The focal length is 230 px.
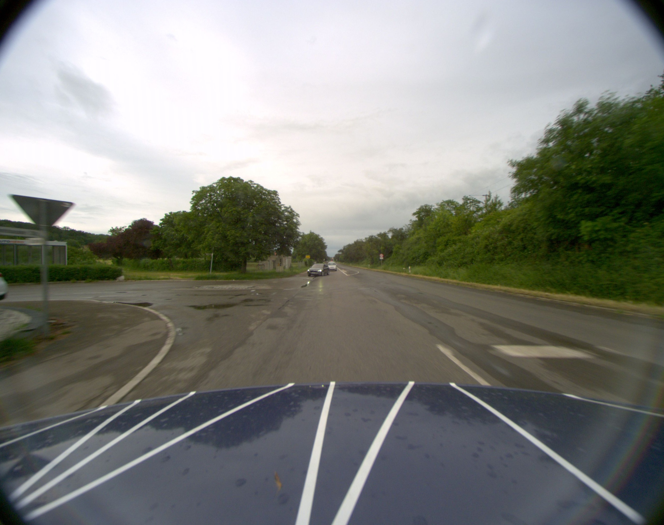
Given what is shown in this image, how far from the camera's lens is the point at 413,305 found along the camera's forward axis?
8807 millimetres

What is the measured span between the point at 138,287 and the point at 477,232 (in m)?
29.4

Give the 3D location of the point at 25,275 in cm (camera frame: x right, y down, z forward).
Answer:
(-1992, 71, 1509)

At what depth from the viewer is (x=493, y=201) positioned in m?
24.7

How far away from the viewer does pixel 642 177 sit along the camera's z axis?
8.38 metres

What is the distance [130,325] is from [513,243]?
2097 cm

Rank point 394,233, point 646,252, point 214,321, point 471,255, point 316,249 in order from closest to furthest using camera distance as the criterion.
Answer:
point 214,321 → point 646,252 → point 471,255 → point 394,233 → point 316,249

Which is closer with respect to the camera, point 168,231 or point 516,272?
point 516,272

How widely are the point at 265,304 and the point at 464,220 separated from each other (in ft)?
80.8

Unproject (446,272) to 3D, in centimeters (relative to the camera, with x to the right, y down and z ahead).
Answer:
(1123, 70, 2307)

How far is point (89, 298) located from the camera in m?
11.3

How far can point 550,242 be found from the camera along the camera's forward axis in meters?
12.9

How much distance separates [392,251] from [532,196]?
4043 centimetres

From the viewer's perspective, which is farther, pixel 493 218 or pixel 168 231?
pixel 168 231

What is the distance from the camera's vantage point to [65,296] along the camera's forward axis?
11.8m

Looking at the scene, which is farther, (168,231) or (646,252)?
(168,231)

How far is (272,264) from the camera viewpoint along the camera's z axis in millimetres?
48834

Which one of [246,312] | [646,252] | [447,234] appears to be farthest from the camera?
[447,234]

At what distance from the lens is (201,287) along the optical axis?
589 inches

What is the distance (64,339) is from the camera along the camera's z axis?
5059 mm

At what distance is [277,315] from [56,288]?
16669 mm

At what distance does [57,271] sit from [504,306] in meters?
26.3

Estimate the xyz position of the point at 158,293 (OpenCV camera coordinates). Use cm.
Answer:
(-951, 153, 1269)
